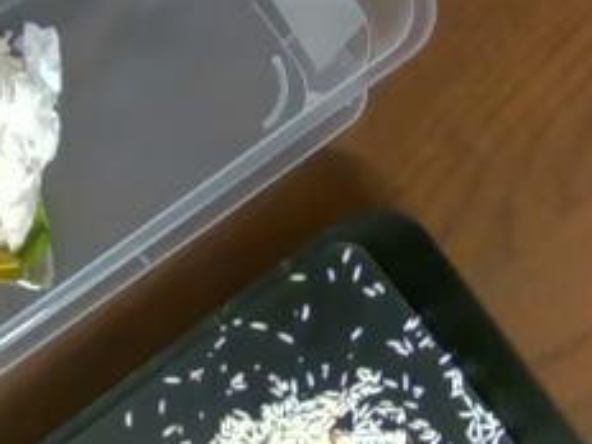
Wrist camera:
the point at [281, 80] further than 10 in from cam Yes.
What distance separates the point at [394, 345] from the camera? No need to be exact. About 14 in.
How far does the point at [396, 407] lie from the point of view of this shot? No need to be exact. About 14 in.
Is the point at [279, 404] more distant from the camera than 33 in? No.
